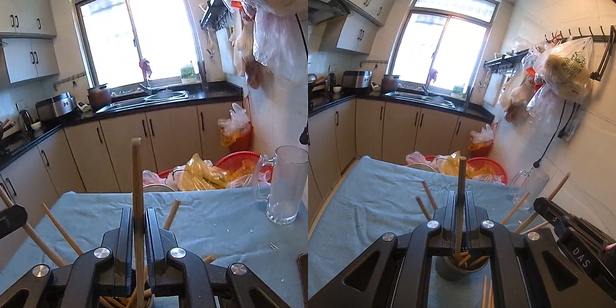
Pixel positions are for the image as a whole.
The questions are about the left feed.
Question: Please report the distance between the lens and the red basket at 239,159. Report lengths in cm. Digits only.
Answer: 85.9

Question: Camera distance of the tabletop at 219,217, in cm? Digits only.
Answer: 41.3

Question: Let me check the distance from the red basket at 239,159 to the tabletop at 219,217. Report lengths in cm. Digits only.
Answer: 52.2

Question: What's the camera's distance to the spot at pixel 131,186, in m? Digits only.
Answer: 1.692

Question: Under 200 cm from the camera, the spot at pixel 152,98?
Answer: yep

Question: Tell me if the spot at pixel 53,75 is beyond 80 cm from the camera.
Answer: yep

